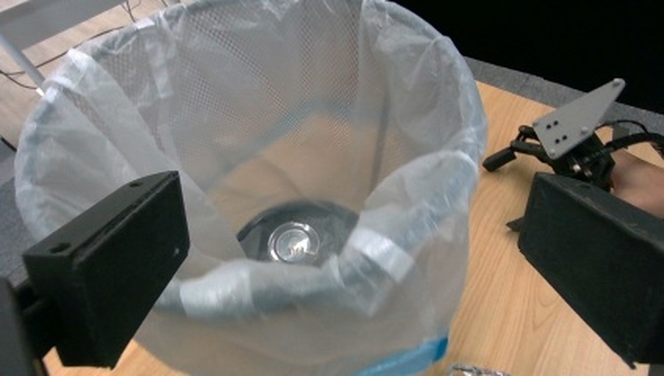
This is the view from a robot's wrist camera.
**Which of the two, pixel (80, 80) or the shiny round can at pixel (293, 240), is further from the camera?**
shiny round can at pixel (293, 240)

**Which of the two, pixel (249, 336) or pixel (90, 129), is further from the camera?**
pixel (90, 129)

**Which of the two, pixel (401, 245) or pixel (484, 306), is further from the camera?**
pixel (484, 306)

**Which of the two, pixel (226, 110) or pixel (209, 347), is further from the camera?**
pixel (226, 110)

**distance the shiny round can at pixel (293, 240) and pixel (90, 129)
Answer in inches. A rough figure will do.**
10

